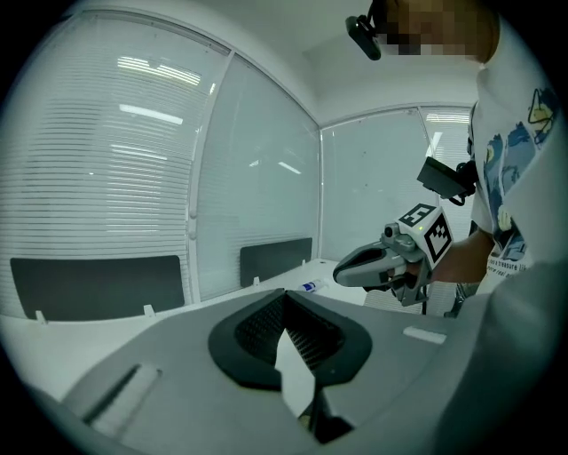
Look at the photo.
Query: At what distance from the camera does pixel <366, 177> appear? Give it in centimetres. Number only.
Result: 113.0
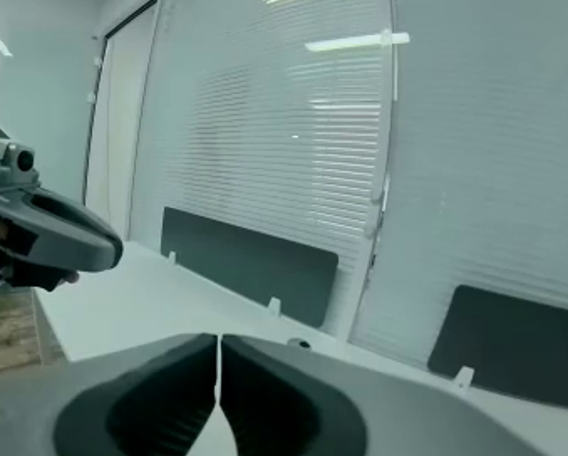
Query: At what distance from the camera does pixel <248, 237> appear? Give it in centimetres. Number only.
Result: 85.3
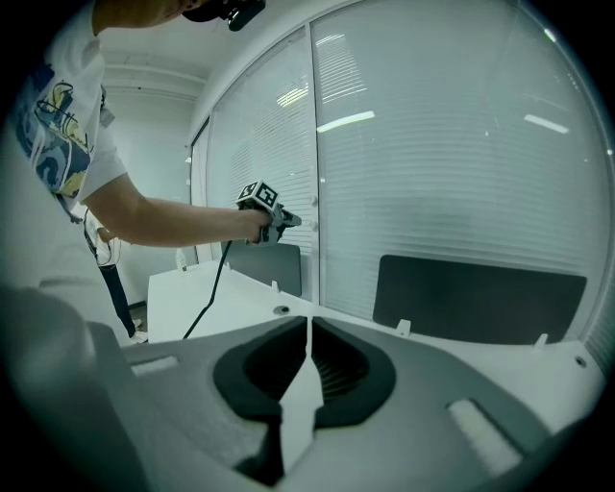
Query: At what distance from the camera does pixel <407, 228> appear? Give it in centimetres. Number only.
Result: 36.9
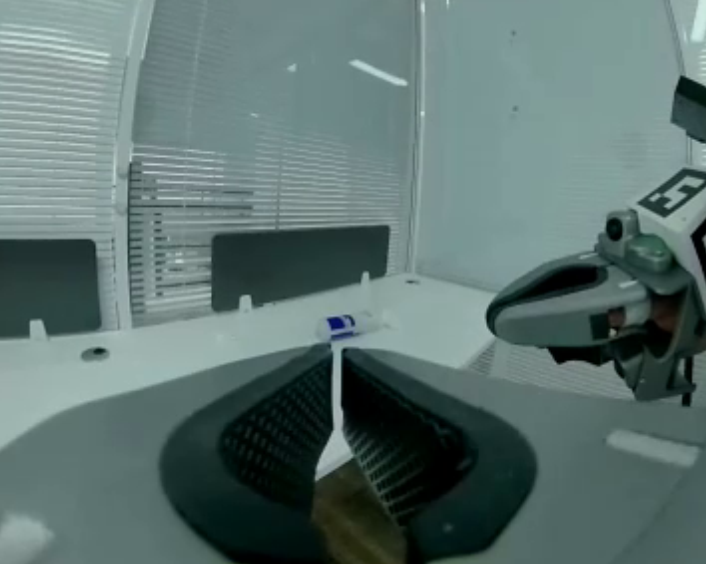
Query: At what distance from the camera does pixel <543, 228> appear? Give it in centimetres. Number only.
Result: 106.8
